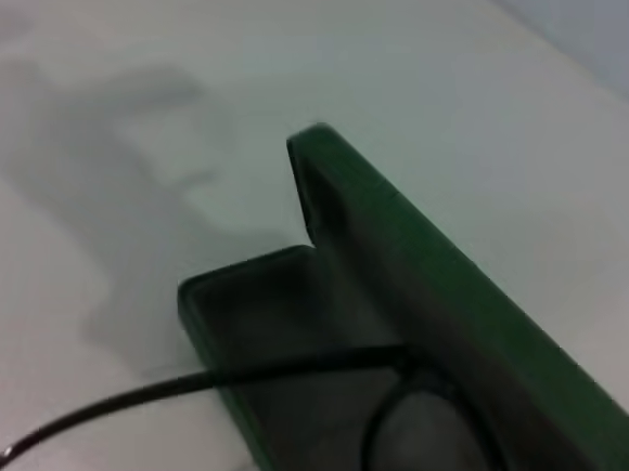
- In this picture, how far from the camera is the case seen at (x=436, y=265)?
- 196 millimetres.
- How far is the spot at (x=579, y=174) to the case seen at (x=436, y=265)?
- 203 millimetres.
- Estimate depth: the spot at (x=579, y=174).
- 362 millimetres.
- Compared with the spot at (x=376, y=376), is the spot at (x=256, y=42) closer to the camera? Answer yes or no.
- No.
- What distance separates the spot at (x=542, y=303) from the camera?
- 287 millimetres.
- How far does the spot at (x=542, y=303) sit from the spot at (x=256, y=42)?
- 254 millimetres.
